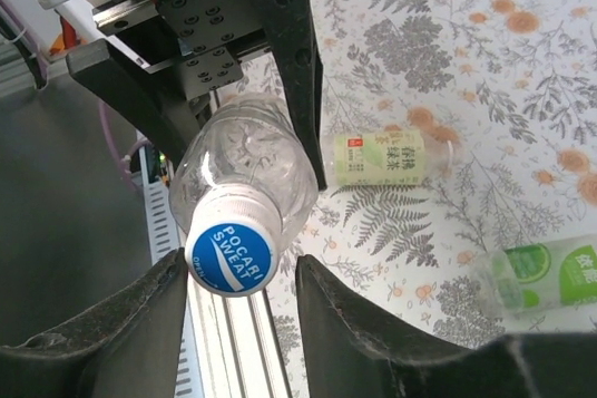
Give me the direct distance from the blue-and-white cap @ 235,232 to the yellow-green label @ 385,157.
39.5 centimeters

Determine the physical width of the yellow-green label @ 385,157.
5.9 centimeters

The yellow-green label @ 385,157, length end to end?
9.7 centimeters

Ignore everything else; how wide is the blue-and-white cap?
2.8 centimeters

